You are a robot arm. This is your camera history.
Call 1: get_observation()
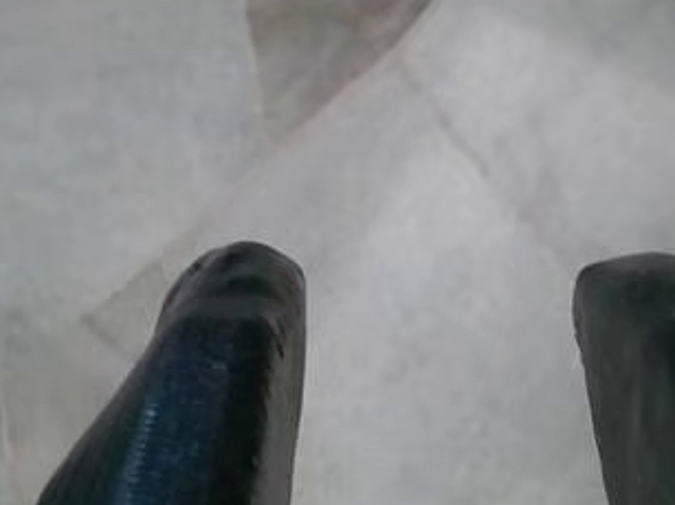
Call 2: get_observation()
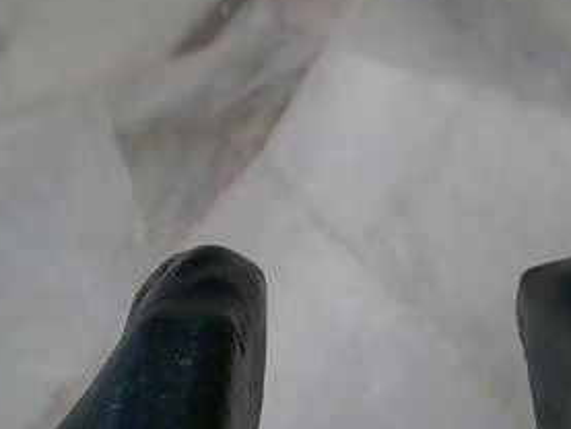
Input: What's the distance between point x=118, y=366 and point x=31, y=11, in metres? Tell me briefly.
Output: Straight line: 0.779 meters.
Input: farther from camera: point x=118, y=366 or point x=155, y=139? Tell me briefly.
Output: It's point x=155, y=139.
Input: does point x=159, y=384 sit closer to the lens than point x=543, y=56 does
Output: yes
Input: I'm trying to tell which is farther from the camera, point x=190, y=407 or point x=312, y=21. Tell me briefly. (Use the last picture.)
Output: I think point x=312, y=21.
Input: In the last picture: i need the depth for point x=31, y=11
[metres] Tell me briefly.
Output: It's about 0.789 meters away.
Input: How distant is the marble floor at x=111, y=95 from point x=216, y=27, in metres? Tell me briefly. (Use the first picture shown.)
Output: 0.108 meters
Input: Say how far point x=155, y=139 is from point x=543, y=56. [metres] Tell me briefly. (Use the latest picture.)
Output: ~0.325 meters
